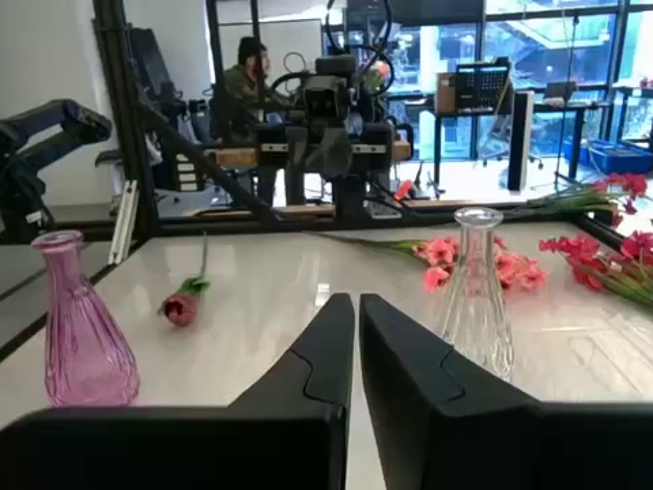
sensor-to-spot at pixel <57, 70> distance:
358.2cm.
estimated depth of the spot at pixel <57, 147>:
74.9cm.
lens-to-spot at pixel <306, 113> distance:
57.7cm.
